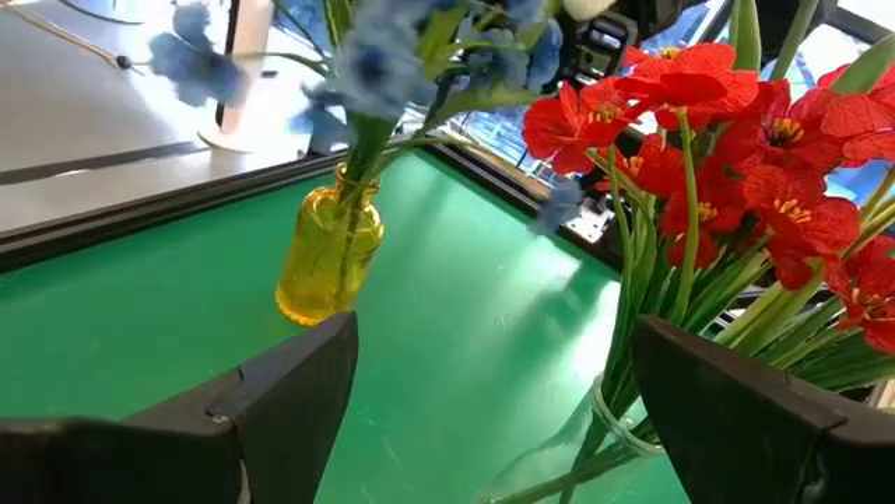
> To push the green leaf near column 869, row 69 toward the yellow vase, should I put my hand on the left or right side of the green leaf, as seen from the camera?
right
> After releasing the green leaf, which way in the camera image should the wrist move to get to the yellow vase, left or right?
left
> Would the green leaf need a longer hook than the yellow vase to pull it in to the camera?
no
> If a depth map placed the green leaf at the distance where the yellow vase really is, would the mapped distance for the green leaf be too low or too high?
too high
